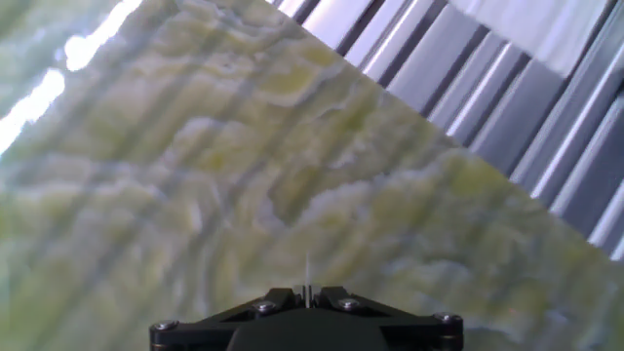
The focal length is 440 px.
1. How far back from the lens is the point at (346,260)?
~31.2cm.
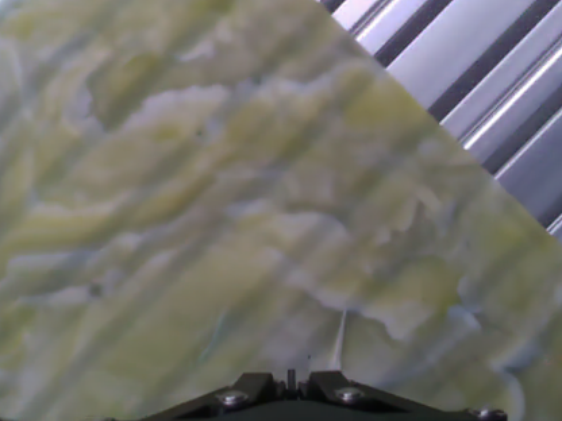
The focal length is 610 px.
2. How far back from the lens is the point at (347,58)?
~31.8cm.
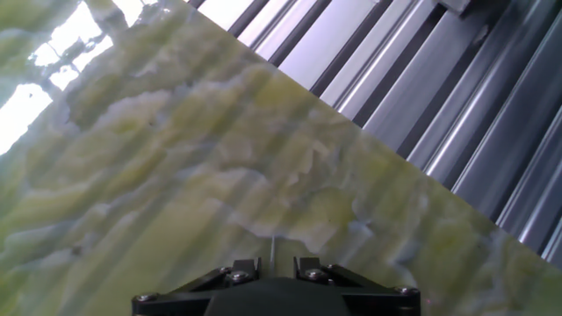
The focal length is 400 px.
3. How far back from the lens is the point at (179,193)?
~27.4cm.
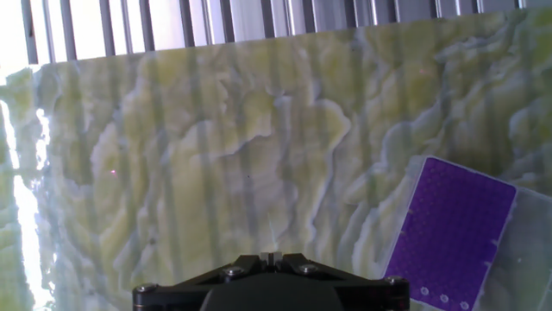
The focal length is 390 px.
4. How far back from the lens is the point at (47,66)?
~38.7cm.
